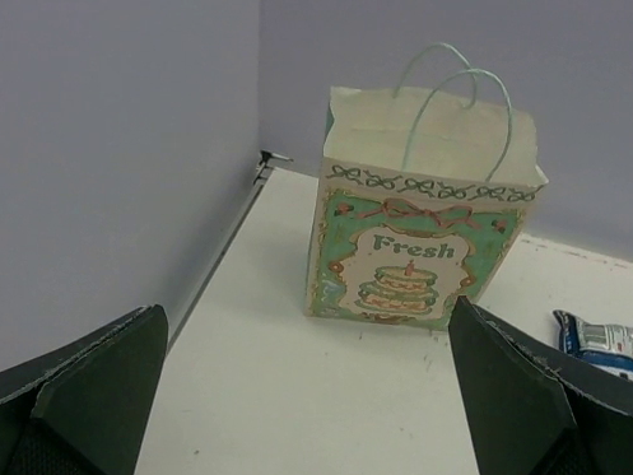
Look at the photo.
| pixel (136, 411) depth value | 12.6 cm |
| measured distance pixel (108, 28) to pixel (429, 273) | 37.9 cm |
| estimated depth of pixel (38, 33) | 34.3 cm |
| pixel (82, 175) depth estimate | 42.7 cm |
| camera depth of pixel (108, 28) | 41.1 cm |
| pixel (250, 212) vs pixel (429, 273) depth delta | 22.6 cm |
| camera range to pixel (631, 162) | 69.1 cm |
